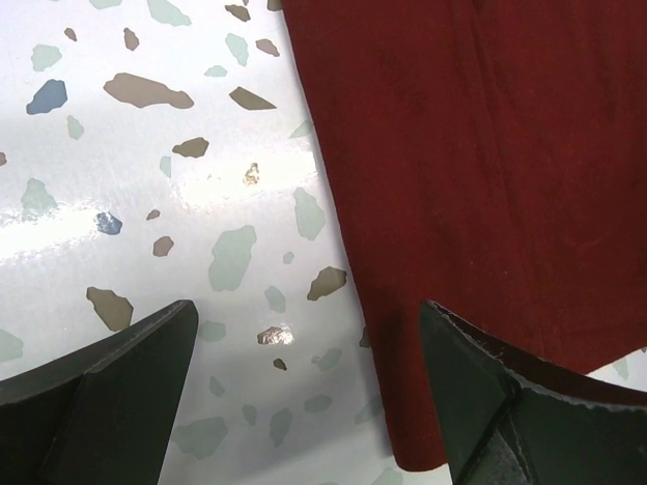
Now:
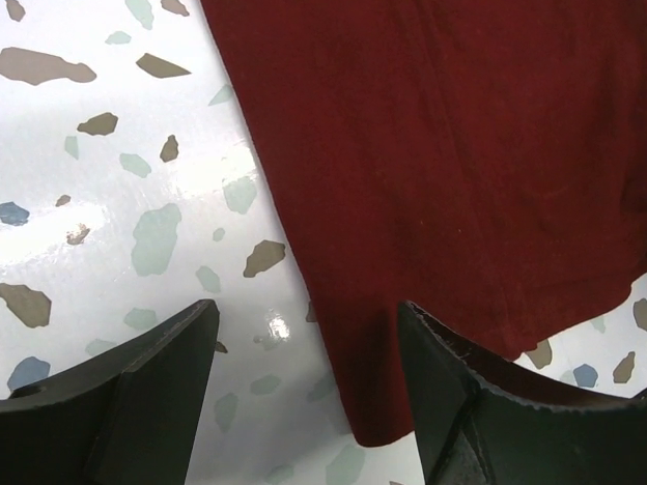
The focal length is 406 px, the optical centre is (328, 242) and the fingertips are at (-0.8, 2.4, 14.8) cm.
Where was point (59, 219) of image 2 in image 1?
[148, 231]
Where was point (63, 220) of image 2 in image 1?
[152, 232]
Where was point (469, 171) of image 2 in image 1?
[516, 218]
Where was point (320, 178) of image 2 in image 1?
[384, 213]
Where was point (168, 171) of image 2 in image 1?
[248, 195]
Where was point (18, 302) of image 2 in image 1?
[104, 305]
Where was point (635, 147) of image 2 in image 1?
out of view
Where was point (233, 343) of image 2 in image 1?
[293, 361]
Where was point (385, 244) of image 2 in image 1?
[437, 279]
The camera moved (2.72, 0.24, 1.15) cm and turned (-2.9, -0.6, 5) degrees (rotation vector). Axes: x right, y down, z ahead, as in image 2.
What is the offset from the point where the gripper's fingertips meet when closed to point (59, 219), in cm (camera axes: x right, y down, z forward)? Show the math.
Match in image 1: (148, 231)
Lens distortion: small
Without the rotation = (148, 231) rotated by (2.9, 0.6, -5) degrees = (152, 226)
Parallax in x = 152 - 59 = 93 px
Pixels from centre = 152 - 328 = -176 px
Depth = (focal length · move right - pixels from centre · move ahead) / parallax = (406 · 2.72 - (-176) · 1.15) / 93 = (1104.32 - (-202.4)) / 93 = 1306.72 / 93 = 14.1 cm
Right of the camera = (x - centre x) · depth / focal length = (59 - 328) · 14.1 / 406 = -9.3 cm
Down from the camera = (y - centre y) · depth / focal length = (219 - 242) · 14.1 / 406 = -0.8 cm
From the fingertips = (right, down, depth) - fingertips = (-9.3, -0.8, 14.1) - (-0.8, 2.4, 14.8) = (-8.5, -3.2, -0.7) cm
Between the fingers? no
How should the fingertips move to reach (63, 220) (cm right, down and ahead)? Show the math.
Match in image 1: (152, 232)
Lens distortion: small
Without the rotation = (152, 232) rotated by (2.9, 0.6, -5) degrees = (156, 227)
Parallax in x = 156 - 63 = 93 px
Pixels from centre = 156 - 328 = -172 px
Depth = (focal length · move right - pixels from centre · move ahead) / parallax = (406 · 2.72 - (-172) · 1.15) / 93 = (1104.32 - (-197.8)) / 93 = 1302.12 / 93 = 14.0 cm
Right of the camera ≈ -9.3 cm
Down from the camera ≈ -0.8 cm
From the fingertips = (right, down, depth) - fingertips = (-9.3, -0.8, 14.0) - (-0.8, 2.4, 14.8) = (-8.5, -3.2, -0.8) cm
Between the fingers? no
